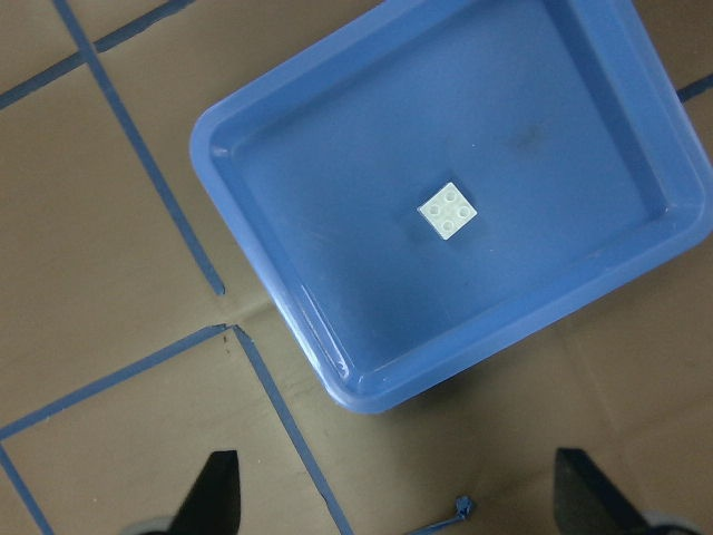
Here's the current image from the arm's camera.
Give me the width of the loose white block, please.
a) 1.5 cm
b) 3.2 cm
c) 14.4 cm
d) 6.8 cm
b)
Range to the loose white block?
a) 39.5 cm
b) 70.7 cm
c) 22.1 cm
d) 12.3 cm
a)
